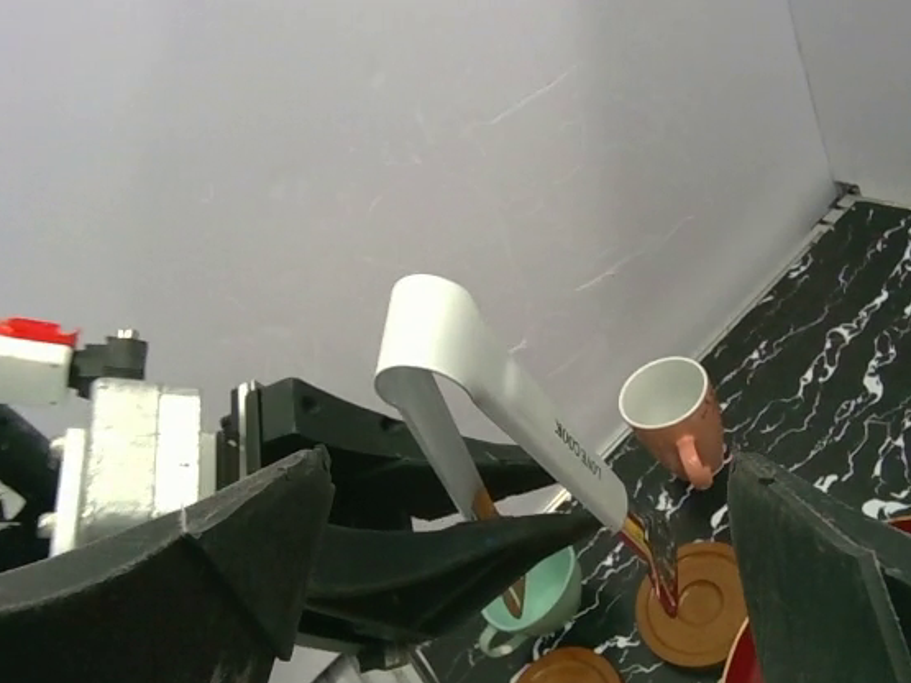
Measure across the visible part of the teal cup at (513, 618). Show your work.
Actual span ≈ 10.5 cm
Opposite edges: (477, 643), (580, 575)
Apparent span = √((580 − 477)² + (643 − 575)²) = 123 px
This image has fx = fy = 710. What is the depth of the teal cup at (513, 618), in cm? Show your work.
Depth = focal length × actual span / apparent span = 710 × 10.5 / 123 = 60.6 cm
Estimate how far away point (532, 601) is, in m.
0.640
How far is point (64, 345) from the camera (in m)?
0.171
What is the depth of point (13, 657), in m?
0.063
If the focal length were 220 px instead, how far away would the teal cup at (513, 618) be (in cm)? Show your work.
Depth = focal length × actual span / apparent span = 220 × 10.5 / 123 = 18.8 cm
